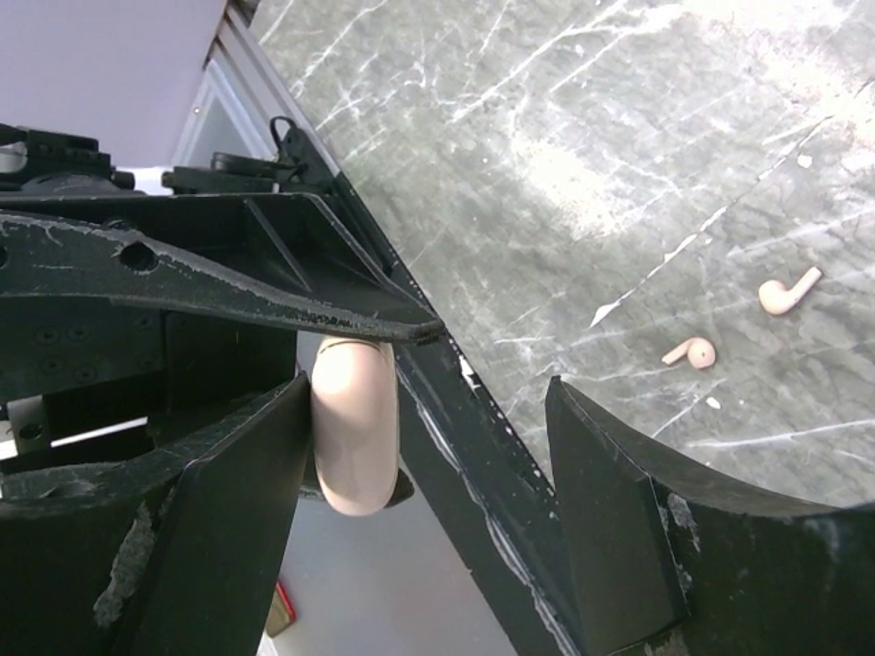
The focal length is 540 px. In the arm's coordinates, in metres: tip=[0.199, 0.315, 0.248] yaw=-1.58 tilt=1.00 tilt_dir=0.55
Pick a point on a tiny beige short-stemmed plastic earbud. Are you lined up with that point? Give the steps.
Tiny beige short-stemmed plastic earbud: pixel (779, 299)
Spot straight below the gripper: (690, 331)
Gap right in the picture ≈ 0.049 m
Gap up in the picture ≈ 0.019 m
Picture right, in the arm's axes = (cos(yaw), sin(yaw)) = (cos(-1.58), sin(-1.58)) = (-0.009, -1.000)
Picture up, in the arm's axes = (-sin(yaw), cos(yaw)) = (1.000, -0.009)
Move = gap right * picture right + gap up * picture up = 0.049 * (-0.009, -1.000) + 0.019 * (1.000, -0.009) = (0.019, -0.049) m
Goal = tip + move = (0.199, 0.315) + (0.019, -0.049) = (0.218, 0.266) m
Distance to move = sqrt(0.019^2 + (-0.049)^2) = 0.053 m
Lined up (within 0.02 m)? 0.053 >= 0.02, so no
